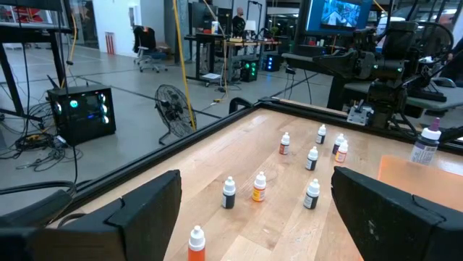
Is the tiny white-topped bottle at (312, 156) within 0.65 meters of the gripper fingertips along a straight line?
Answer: Yes.
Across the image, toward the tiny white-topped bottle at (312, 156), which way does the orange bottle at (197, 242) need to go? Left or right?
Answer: Right.
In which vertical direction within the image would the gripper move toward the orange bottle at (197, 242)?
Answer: Down.
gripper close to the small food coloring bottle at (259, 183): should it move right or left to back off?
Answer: Left.
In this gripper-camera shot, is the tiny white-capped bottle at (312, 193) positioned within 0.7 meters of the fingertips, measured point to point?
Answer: Yes.
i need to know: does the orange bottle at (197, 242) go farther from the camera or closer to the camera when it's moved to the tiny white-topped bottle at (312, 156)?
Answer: Farther.
